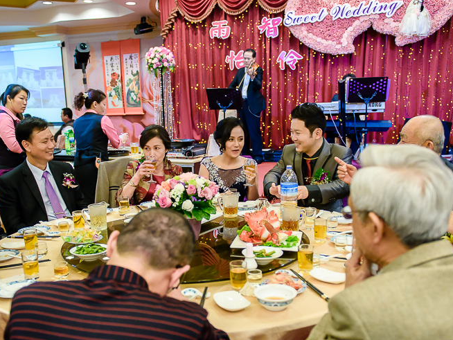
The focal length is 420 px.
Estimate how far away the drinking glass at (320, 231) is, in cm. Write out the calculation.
Endpoints: (320, 217), (319, 243)
Real size ≈ 13.1 cm
Apparent size = √((320 - 319)² + (243 - 217)²) = 26 px
Distance from the camera = focal length · real size / apparent size = 420 · 13.1 / 26 = 211.6 cm
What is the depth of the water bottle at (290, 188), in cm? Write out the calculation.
Endpoints: (289, 164), (289, 206)
Real size ≈ 22.8 cm
Apparent size = 206 - 164 = 42 px
Distance from the camera = focal length · real size / apparent size = 420 · 22.8 / 42 = 228.0 cm
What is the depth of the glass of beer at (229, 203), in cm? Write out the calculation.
Endpoints: (229, 189), (229, 218)
Real size ≈ 15.2 cm
Apparent size = 218 - 189 = 29 px
Distance from the camera = focal length · real size / apparent size = 420 · 15.2 / 29 = 220.1 cm
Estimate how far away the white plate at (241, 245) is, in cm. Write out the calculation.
Endpoints: (231, 241), (300, 241)
Real size ≈ 32.4 cm
Apparent size = 300 - 231 = 69 px
Distance from the camera = focal length · real size / apparent size = 420 · 32.4 / 69 = 197.2 cm
